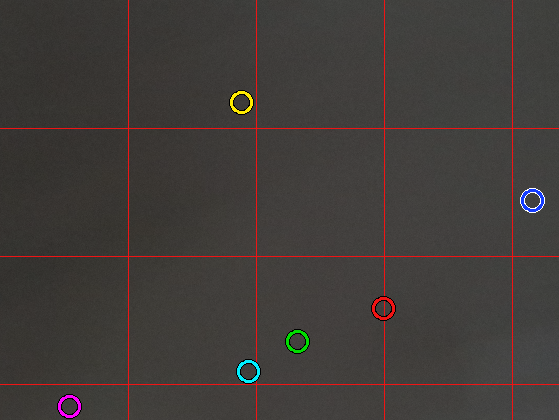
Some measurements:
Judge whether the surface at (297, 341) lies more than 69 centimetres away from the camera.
no
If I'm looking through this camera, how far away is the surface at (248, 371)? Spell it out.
fifty-four centimetres
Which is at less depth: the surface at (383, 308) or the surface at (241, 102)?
the surface at (241, 102)
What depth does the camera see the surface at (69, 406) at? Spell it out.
fifty-three centimetres
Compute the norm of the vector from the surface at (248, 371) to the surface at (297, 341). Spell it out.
four centimetres
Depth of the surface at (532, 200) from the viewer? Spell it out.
fifty-two centimetres
